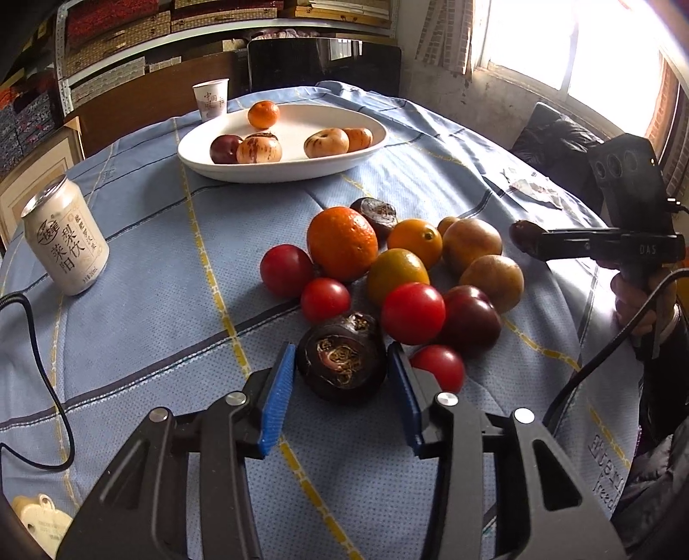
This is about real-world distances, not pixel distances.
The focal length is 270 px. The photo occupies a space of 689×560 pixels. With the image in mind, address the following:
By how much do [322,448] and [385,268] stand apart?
0.098 m

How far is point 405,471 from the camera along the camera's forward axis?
0.097 meters

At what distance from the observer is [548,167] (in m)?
0.862

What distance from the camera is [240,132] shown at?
32.5 cm

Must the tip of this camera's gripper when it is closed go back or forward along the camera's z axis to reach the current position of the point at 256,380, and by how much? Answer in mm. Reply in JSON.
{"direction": "back", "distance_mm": 39}

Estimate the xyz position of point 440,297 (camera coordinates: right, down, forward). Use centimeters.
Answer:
(4.6, 0.6, 11.7)

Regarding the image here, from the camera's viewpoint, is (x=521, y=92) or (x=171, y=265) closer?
(x=171, y=265)

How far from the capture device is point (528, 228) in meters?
0.149

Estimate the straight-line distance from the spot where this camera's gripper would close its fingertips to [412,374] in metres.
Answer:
0.047

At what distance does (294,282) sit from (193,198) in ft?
0.541

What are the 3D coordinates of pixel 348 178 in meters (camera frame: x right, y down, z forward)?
(0.008, -0.111, 0.263)

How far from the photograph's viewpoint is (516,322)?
15.5cm

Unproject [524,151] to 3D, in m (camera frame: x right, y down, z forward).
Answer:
(0.890, -0.643, 0.936)

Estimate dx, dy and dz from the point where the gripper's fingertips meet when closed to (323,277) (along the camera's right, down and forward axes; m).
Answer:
(-0.010, -0.039, 0.027)

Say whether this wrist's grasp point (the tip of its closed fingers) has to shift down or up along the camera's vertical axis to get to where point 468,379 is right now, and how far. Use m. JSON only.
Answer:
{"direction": "down", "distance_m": 0.018}

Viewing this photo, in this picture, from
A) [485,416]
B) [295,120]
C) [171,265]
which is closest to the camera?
[485,416]

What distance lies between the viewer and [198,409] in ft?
0.367

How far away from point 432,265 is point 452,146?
31.7cm

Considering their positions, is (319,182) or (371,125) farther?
(371,125)

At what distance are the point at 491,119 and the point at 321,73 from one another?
97.6 centimetres

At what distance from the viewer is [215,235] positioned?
7.57 inches

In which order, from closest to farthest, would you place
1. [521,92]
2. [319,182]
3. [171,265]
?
[171,265], [319,182], [521,92]

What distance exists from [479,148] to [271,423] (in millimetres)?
494

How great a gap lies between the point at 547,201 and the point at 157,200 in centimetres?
51.3

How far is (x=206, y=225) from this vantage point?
200 mm

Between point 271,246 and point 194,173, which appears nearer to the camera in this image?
point 271,246

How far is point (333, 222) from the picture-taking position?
0.147m
